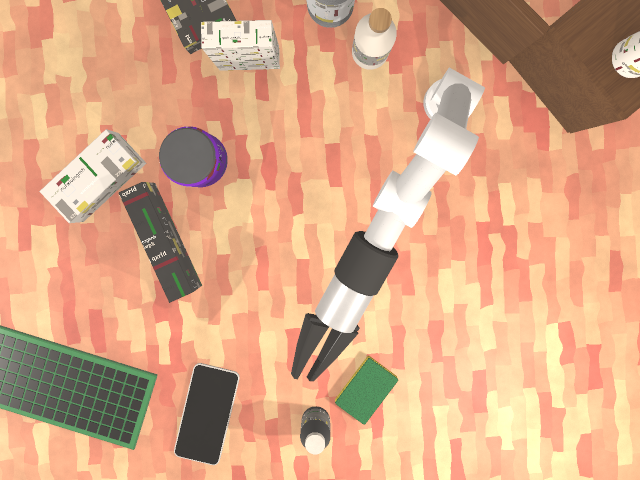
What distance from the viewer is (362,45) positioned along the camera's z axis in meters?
1.15

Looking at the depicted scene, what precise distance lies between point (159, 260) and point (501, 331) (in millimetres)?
567

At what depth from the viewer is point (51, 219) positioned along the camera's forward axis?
1.31 m

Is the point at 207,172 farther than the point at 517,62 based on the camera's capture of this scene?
No

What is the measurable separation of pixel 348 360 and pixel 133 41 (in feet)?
2.06

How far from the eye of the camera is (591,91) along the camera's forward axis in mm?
1084

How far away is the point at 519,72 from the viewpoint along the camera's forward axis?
1286 millimetres

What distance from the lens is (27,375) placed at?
130.4cm

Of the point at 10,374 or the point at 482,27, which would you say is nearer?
the point at 482,27

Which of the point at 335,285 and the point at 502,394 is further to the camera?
the point at 502,394

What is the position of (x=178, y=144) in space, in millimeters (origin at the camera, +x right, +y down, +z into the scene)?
(-207, -140, 1164)

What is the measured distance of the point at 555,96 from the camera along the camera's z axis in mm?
1221

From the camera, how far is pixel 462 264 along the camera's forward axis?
4.294ft

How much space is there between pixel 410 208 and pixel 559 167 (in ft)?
1.25

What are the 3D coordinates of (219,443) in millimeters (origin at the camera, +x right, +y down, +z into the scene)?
(-166, 337, 1318)

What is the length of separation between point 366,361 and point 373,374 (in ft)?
0.08

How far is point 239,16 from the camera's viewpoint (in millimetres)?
1288
